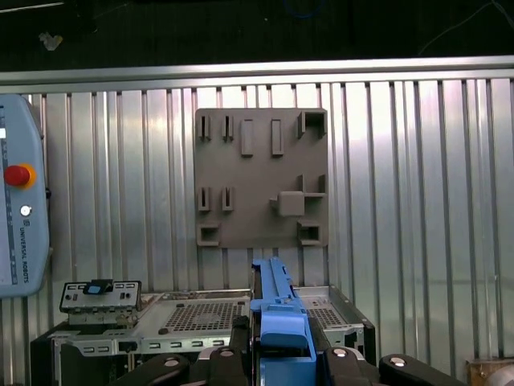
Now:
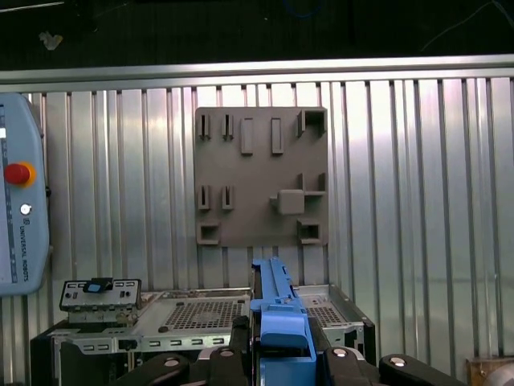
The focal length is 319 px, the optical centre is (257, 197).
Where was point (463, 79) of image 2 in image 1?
[463, 80]
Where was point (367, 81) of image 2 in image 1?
[367, 82]
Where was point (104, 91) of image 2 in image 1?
[103, 92]
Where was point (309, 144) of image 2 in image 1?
[309, 145]
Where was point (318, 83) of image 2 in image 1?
[318, 84]
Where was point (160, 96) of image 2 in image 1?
[160, 97]
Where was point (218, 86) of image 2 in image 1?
[218, 87]
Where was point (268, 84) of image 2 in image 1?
[268, 85]
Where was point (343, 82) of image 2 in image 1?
[343, 83]
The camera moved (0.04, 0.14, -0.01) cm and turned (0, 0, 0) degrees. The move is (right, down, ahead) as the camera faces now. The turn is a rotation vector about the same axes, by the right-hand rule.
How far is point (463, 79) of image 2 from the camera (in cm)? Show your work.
Same point in image 1: (463, 80)
Lens distortion: small
Without the rotation = (463, 80) rotated by (0, 0, 0) degrees = (463, 80)
Shift in y = 80 - 79 = 1 px, too small to triangulate
Depth: about 51.4 cm
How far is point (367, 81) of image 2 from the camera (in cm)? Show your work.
Same point in image 1: (367, 82)
Lens distortion: small
Without the rotation = (367, 82) rotated by (0, 0, 0) degrees = (367, 82)
Shift in y = 82 - 81 = 1 px, too small to triangulate
Depth: about 51.2 cm
